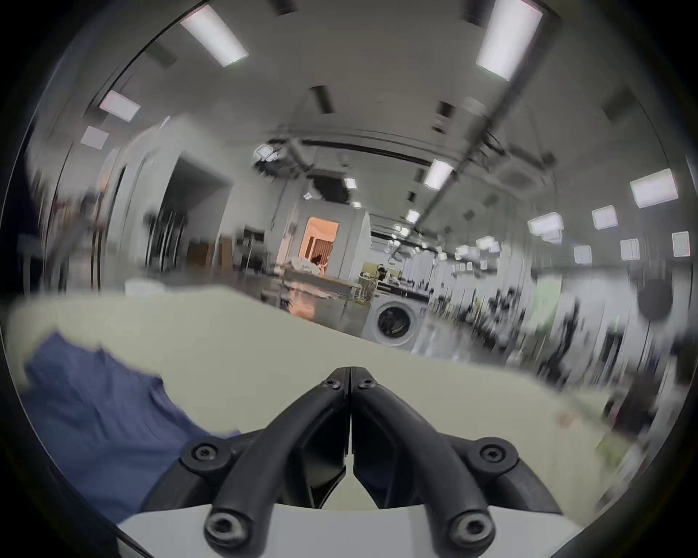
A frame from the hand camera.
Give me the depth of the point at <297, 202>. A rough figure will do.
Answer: 22 feet
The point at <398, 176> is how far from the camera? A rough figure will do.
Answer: 25 feet
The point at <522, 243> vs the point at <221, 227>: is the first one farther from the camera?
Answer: Yes
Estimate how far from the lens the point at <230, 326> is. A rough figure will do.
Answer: 2 feet
